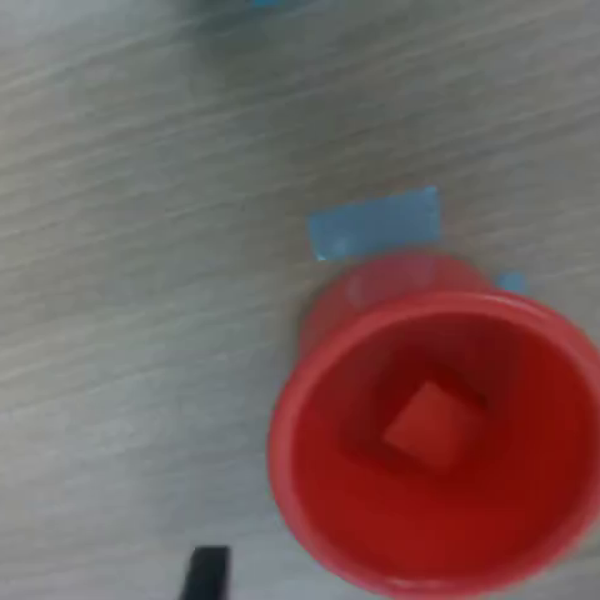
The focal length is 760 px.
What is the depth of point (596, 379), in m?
0.197
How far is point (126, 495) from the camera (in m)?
0.296
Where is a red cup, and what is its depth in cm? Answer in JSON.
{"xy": [448, 434], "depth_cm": 26.1}
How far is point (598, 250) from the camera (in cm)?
26.3
